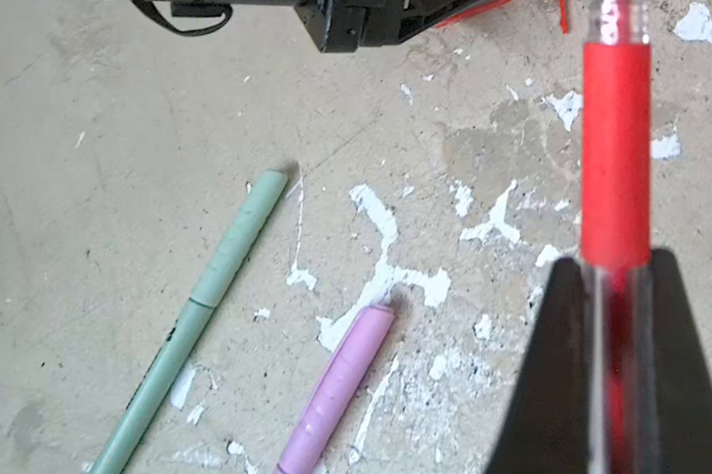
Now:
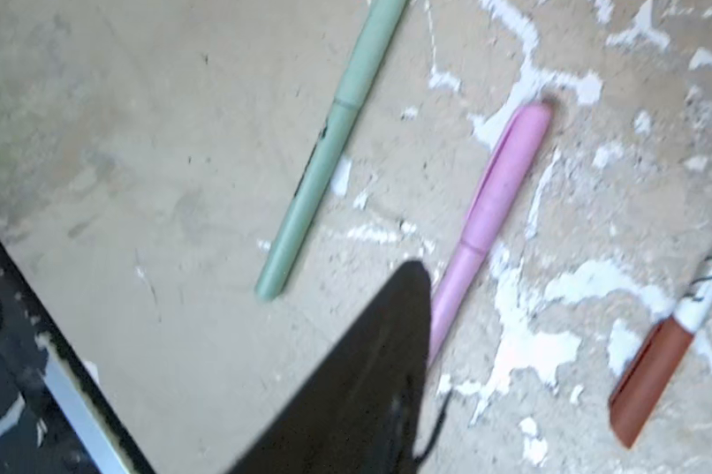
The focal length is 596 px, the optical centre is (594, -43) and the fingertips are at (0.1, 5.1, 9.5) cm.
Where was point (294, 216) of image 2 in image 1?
[122, 432]
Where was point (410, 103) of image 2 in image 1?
[265, 303]
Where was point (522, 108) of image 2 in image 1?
[366, 309]
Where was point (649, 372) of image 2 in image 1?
out of view
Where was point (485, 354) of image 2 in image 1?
out of view
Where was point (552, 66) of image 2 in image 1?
[406, 263]
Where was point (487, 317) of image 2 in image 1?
out of view
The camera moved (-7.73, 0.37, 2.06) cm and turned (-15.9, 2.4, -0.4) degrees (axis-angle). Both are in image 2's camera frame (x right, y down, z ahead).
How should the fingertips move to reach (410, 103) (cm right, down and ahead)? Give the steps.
Match in image 1: (265, 303)
Lens distortion: small
Without the rotation = (265, 303) rotated by (15.9, -2.4, 0.4) degrees = (268, 111)
Disparity in x = 268 - 410 = -142 px
Pixels from centre = 268 - 594 = -326 px
Depth = (focal length * move right - pixels from centre * move ahead) / disparity = (596 * (-7.73) - (-326) * 2.06) / (-142) = (-4607.08 - (-671.56)) / (-142) = -3935.52 / (-142) = 27.7 cm
Right of the camera ~ -8.6 cm
Down from the camera ~ 6.4 cm
From the fingertips = (right, down, depth) - fingertips = (-8.6, 6.4, 27.7) - (0.1, 5.1, 9.5) = (-8.7, 1.3, 18.2) cm
Is that point where the fingertips would close? no
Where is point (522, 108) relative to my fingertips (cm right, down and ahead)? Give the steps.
Match in image 1: (366, 309)
Lens distortion: small
Without the rotation = (366, 309) rotated by (15.9, -2.4, 0.4) degrees = (362, 115)
Disparity in x = 362 - 522 = -160 px
Pixels from centre = 362 - 594 = -232 px
Depth = (focal length * move right - pixels from centre * move ahead) / disparity = (596 * (-7.73) - (-232) * 2.06) / (-160) = (-4607.08 - (-477.92)) / (-160) = -4129.16 / (-160) = 25.8 cm
Right of the camera ~ -3.1 cm
Down from the camera ~ 6.1 cm
From the fingertips = (right, down, depth) - fingertips = (-3.1, 6.1, 25.8) - (0.1, 5.1, 9.5) = (-3.2, 1.0, 16.3) cm
Is that point where the fingertips would close? no
